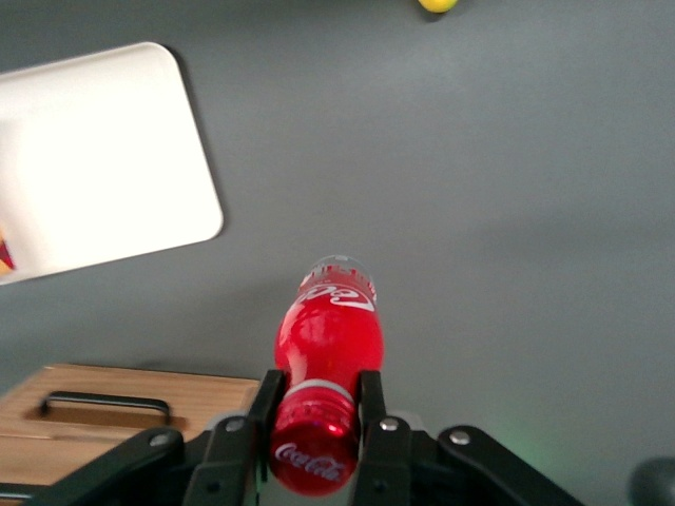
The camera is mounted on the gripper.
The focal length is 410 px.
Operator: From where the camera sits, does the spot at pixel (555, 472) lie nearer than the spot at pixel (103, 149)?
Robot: no
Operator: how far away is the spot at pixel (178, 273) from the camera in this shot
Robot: 0.595 m
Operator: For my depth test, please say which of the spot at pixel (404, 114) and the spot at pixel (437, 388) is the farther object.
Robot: the spot at pixel (437, 388)
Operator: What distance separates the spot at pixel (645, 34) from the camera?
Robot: 0.532 m
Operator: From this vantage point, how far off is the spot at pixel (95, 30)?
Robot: 0.506 m
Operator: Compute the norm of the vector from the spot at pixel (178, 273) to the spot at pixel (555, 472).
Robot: 0.728 m
